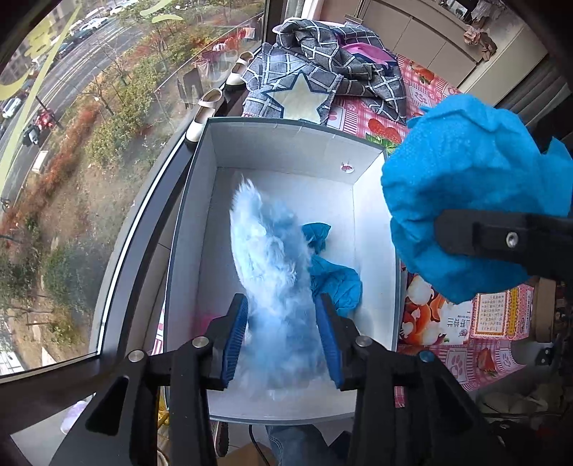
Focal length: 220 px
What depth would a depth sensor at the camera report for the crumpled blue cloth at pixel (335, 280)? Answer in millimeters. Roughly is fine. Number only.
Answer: 255
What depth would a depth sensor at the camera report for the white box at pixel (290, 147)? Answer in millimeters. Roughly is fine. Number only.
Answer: 246
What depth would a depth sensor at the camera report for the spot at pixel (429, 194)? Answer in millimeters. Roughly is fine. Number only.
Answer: 70
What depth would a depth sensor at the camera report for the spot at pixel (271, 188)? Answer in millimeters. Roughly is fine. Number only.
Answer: 289
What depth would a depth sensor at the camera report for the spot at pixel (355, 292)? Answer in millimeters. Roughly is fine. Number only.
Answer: 249
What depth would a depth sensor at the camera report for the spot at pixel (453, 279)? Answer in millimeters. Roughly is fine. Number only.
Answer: 76
